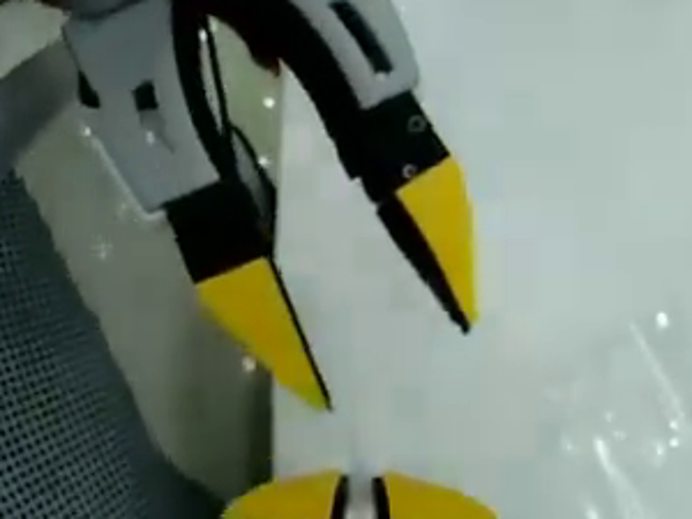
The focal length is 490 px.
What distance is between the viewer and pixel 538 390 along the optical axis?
0.219 meters

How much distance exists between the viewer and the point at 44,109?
198 mm

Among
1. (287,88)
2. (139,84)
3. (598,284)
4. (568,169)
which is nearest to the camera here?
(139,84)

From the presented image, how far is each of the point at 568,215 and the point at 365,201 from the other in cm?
13.7

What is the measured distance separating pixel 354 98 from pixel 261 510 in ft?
0.331

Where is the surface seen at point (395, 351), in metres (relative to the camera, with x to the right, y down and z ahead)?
(0.025, 0.046, 0.240)

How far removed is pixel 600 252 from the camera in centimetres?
27.8

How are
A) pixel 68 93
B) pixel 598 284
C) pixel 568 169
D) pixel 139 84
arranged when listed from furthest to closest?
pixel 568 169 → pixel 598 284 → pixel 68 93 → pixel 139 84

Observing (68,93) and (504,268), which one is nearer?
(68,93)

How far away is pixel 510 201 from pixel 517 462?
0.178 metres

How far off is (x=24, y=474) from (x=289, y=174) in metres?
0.259

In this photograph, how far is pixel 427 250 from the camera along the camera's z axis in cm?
13.1

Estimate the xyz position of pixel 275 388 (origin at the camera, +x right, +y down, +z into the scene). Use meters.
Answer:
(-0.034, 0.062, 0.228)

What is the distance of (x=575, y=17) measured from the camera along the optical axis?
0.591m

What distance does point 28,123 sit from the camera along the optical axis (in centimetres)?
18.9

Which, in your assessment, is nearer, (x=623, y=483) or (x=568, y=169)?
(x=623, y=483)

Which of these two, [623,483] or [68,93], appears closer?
[623,483]

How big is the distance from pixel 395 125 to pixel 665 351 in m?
0.211

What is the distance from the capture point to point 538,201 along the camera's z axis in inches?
12.29

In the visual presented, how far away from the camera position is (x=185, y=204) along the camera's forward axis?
12.0 centimetres

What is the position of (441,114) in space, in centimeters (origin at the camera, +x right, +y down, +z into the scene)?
(8.0, -12.1, 39.1)

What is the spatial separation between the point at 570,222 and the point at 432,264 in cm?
20.8

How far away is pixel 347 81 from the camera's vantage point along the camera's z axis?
123 mm
